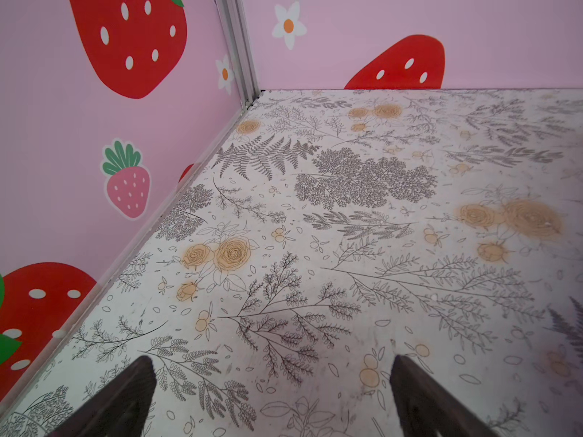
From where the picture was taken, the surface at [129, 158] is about 313 mm away.
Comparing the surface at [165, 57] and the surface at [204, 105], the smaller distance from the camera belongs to the surface at [165, 57].
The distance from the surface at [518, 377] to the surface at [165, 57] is 483 mm.
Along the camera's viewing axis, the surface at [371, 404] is 161 mm out.
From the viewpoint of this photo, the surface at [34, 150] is 219 mm away.
